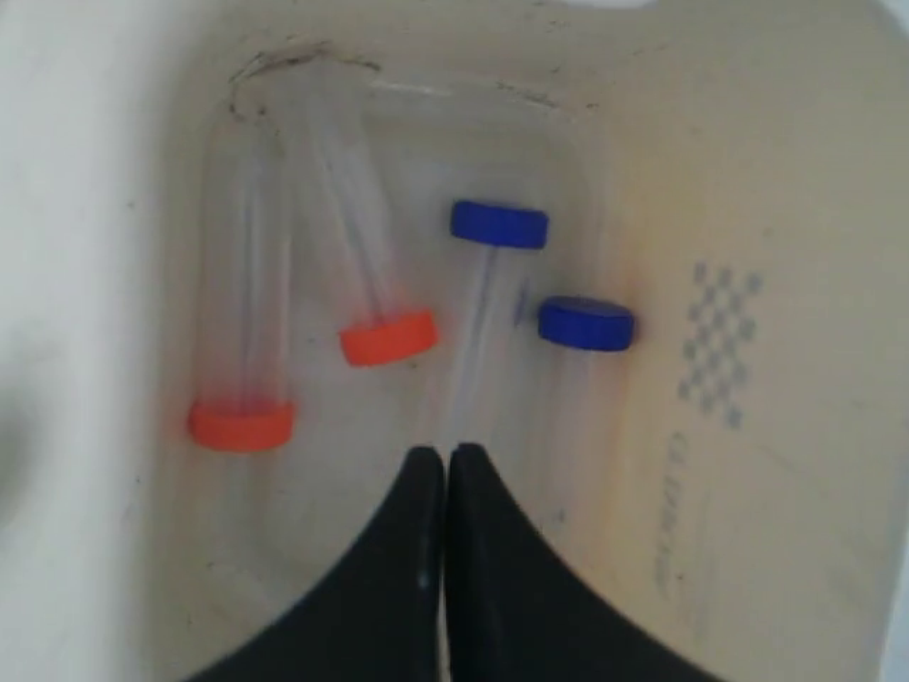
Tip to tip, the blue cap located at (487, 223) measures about 1.4 in.
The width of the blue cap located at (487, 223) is 0.6 in.
